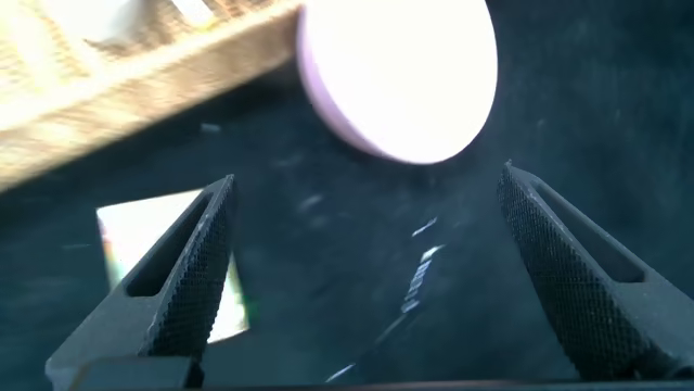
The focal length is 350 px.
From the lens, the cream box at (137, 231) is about 0.217 meters away.
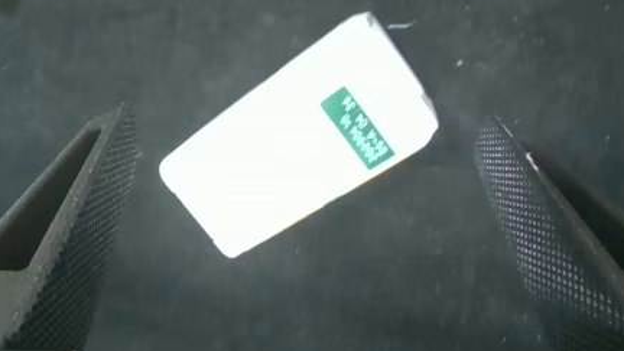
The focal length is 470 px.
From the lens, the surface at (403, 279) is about 0.195 meters away.
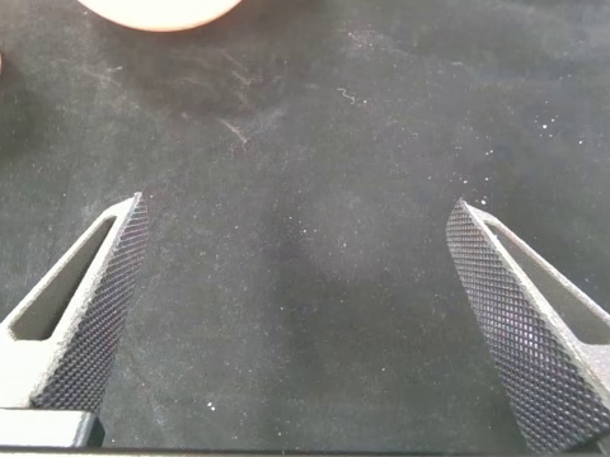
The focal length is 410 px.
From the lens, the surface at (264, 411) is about 0.176 meters away.
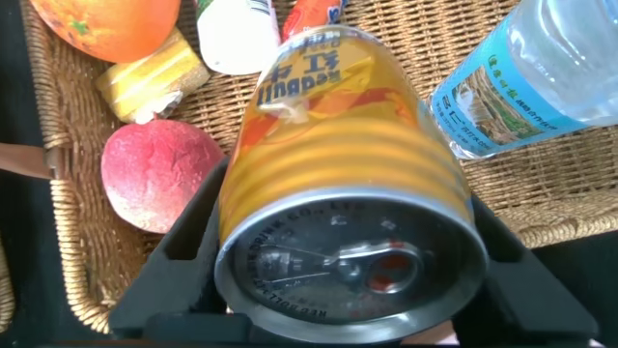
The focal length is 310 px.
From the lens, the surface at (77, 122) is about 0.180 meters away.
